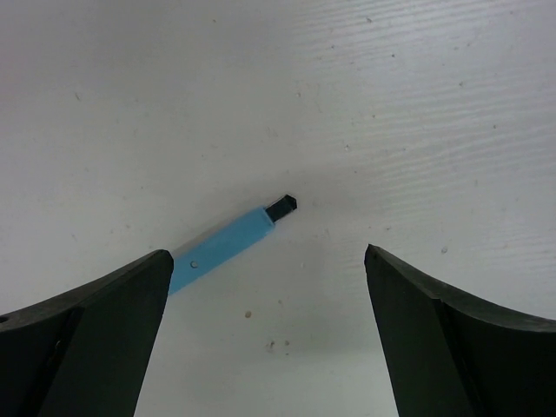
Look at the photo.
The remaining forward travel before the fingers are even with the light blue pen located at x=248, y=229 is 1.6 inches.
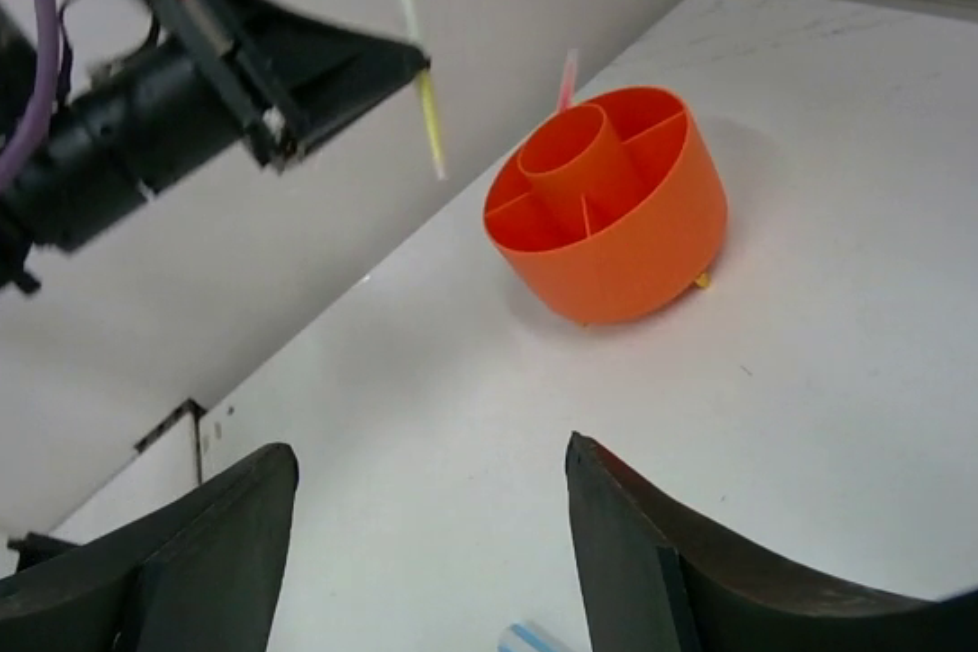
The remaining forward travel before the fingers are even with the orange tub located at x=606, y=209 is 10.8 inches.
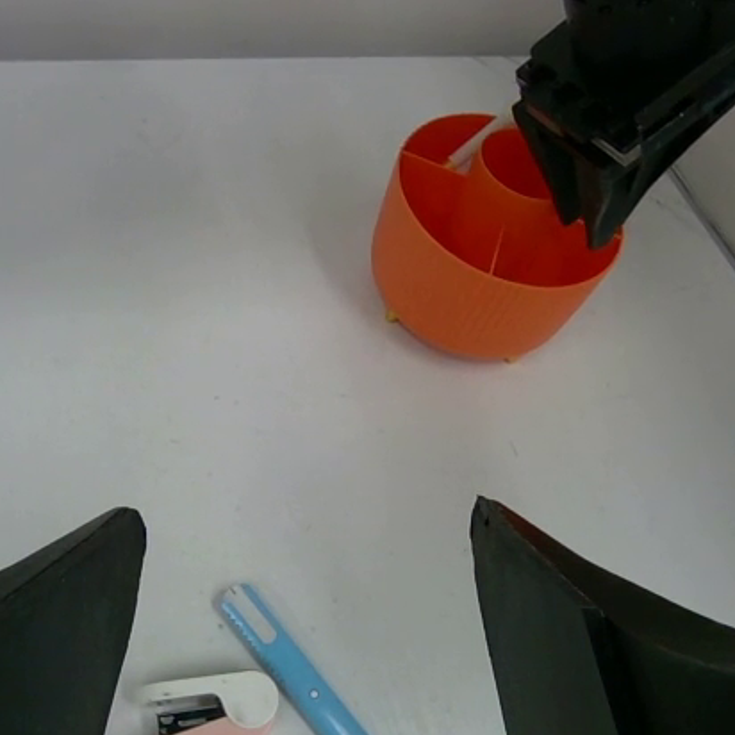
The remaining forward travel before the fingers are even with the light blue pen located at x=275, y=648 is 2.4 inches.
